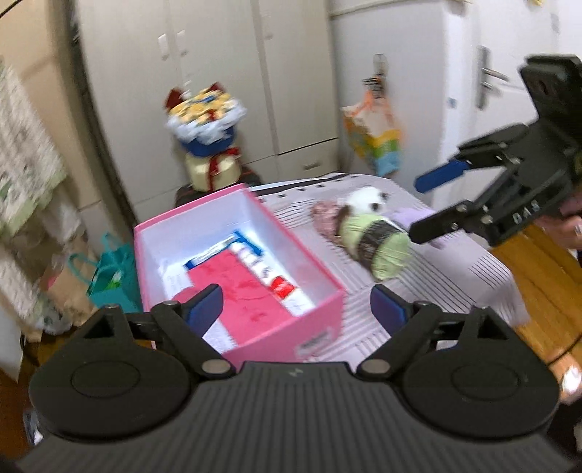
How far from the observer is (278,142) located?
3.978 ft

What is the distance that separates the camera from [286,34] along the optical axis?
951mm

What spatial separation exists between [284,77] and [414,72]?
563 millimetres

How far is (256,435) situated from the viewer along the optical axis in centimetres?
3.8

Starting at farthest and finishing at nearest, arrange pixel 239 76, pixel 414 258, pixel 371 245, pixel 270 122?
pixel 270 122 → pixel 239 76 → pixel 414 258 → pixel 371 245

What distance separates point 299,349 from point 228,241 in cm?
25.3

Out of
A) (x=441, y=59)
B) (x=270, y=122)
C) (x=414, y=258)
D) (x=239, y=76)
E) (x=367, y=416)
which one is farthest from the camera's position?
(x=270, y=122)

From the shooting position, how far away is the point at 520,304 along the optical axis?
1.070 feet

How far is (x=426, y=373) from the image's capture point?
0.172 feet

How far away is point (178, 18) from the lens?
0.729m

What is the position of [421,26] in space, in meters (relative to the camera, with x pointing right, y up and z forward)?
(0.397, 0.618, 0.610)

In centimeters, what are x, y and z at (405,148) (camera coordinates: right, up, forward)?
(41.4, 28.2, 92.6)

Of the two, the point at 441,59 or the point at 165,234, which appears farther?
the point at 441,59

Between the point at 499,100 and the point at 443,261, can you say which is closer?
the point at 443,261

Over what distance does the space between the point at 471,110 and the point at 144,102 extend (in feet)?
3.852

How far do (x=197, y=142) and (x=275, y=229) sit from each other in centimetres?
56.3

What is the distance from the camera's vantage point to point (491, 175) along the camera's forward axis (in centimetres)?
90.2

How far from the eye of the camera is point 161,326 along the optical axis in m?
0.077

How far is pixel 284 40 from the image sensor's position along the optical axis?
3.161ft

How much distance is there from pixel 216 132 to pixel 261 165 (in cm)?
45.6

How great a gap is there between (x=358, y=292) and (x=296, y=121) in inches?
38.96

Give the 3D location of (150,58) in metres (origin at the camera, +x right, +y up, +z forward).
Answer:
(-0.534, 0.620, 0.769)

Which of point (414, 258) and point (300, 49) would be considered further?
point (300, 49)
